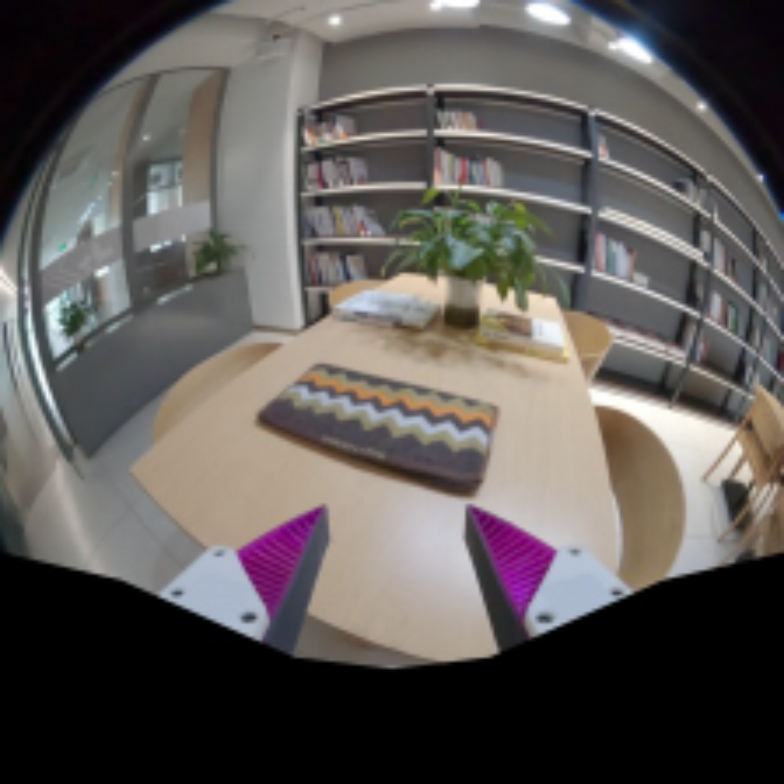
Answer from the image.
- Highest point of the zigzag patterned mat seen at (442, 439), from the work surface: 2.2 centimetres
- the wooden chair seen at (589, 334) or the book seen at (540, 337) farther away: the wooden chair
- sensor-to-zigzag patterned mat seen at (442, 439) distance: 39.4 centimetres
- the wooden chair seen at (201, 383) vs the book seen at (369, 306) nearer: the wooden chair
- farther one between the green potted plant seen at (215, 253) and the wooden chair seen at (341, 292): the green potted plant
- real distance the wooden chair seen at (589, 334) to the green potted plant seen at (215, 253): 265.9 centimetres
